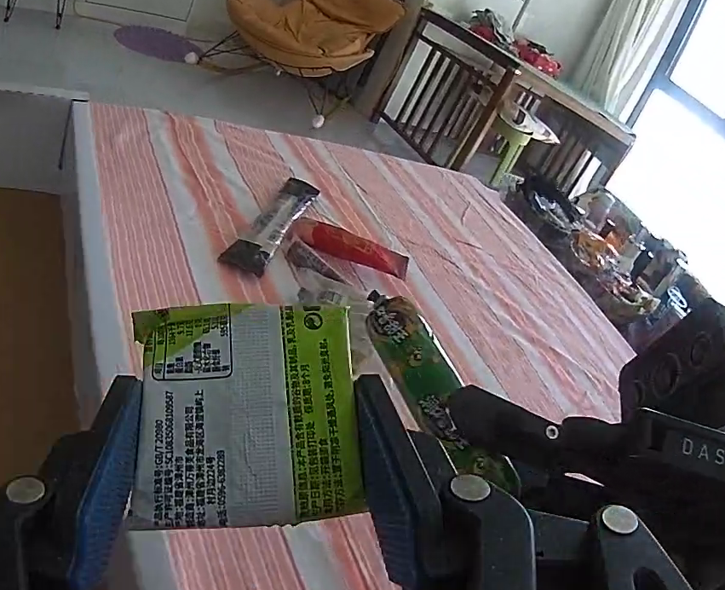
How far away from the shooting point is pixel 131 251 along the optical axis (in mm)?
424

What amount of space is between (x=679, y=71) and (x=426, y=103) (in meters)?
1.978

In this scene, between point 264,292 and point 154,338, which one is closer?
point 154,338

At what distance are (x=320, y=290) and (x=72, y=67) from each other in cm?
190.5

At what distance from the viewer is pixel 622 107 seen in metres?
3.130

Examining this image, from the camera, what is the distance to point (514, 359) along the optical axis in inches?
23.69

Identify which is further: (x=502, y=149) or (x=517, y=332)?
(x=502, y=149)

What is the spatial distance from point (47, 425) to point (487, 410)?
252mm

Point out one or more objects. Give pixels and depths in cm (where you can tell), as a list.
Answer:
- black bar (271, 227): 53.6 cm
- red stick (353, 246): 55.6 cm
- white box (84, 266)

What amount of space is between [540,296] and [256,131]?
0.495 meters

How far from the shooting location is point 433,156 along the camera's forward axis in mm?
2483

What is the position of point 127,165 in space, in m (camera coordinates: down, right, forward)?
(-0.140, -0.251, 0.515)

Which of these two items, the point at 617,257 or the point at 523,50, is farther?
the point at 523,50

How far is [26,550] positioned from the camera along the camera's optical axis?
5.9cm

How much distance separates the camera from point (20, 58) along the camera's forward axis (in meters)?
1.621

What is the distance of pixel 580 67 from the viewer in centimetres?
320.5

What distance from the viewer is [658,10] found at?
266.4cm

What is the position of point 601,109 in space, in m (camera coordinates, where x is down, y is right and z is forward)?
(-1.012, 1.436, 2.697)
